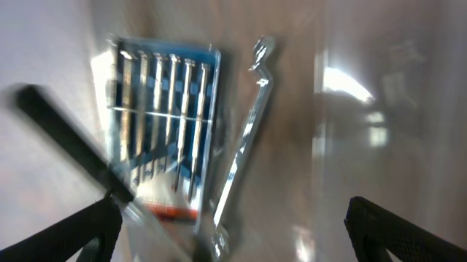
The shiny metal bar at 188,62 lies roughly 0.120m from the fingertips.
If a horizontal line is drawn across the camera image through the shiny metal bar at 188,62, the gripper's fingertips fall below it.
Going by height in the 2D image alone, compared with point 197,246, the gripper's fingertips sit higher.
